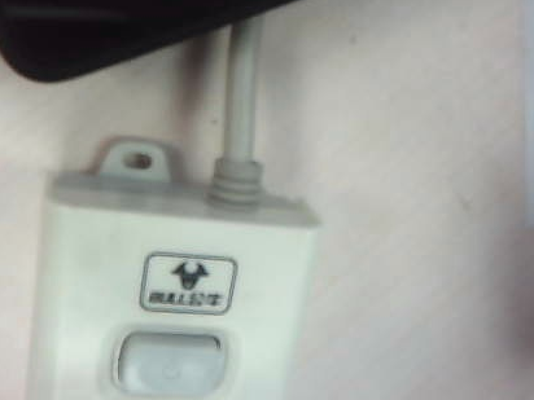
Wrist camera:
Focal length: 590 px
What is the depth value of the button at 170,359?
Close to 12.1 centimetres.

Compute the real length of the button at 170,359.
Around 2.3 centimetres long.

